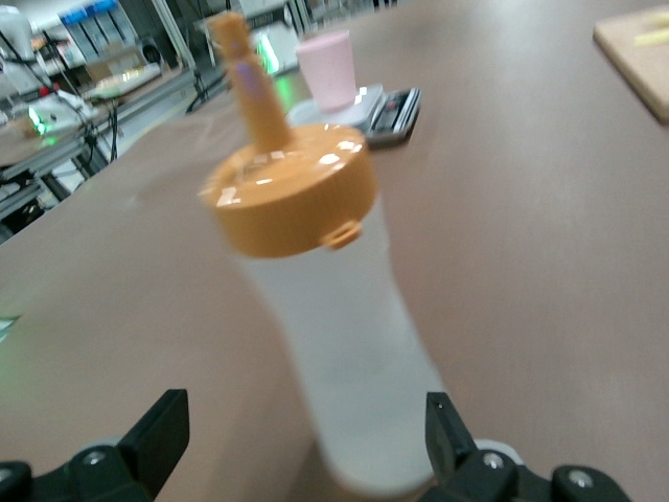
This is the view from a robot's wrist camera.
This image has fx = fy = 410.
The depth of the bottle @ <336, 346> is 17.4 cm.
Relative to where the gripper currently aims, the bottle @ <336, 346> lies 1.0 cm to the right and 1.8 cm up.
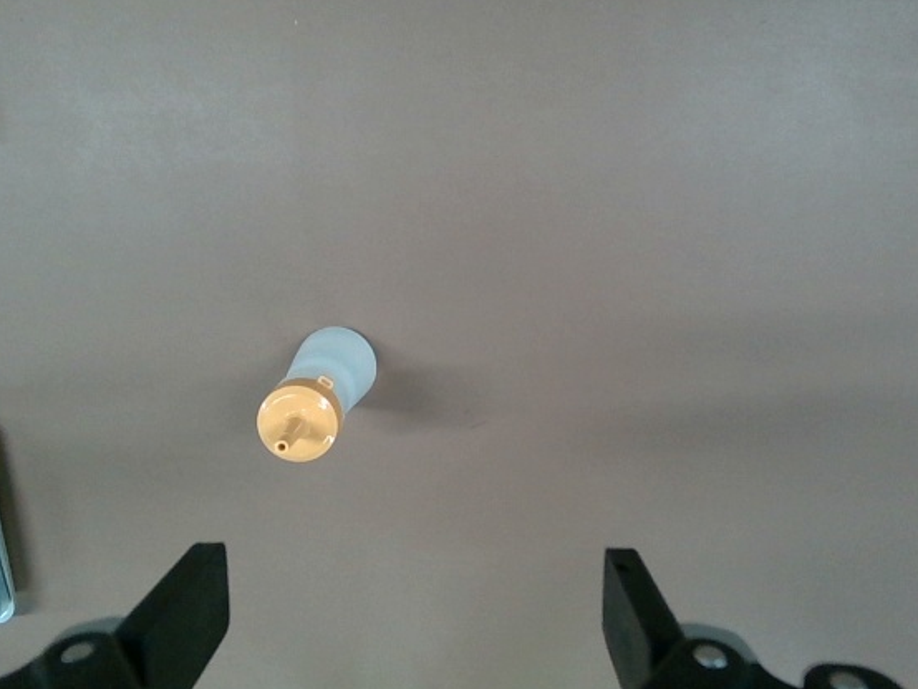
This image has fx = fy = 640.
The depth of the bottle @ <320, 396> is 41.7 cm.
